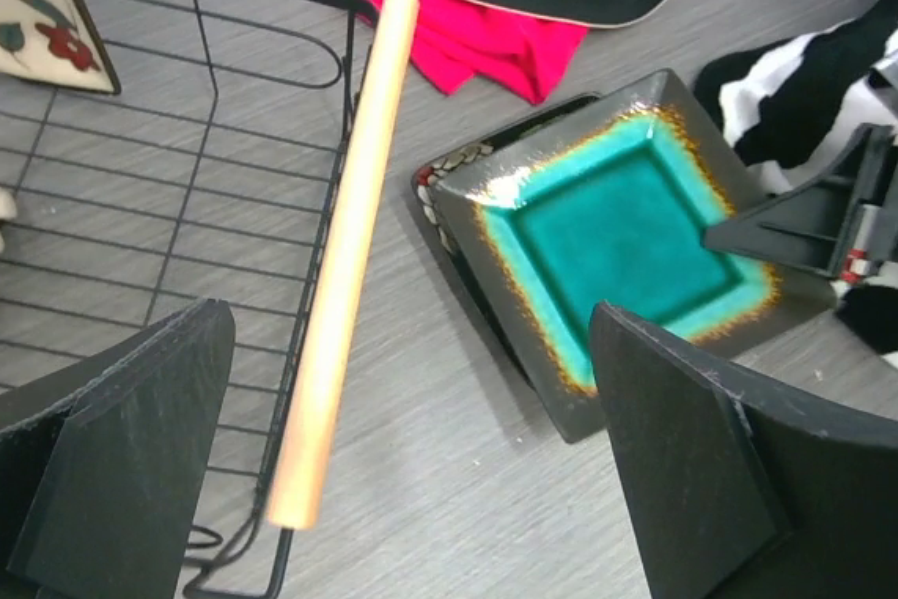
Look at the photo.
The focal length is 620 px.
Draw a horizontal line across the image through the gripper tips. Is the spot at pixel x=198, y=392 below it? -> yes
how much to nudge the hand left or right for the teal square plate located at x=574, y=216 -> 11.2 cm right
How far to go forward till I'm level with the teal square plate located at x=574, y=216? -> 21.2 cm
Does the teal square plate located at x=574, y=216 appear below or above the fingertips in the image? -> above
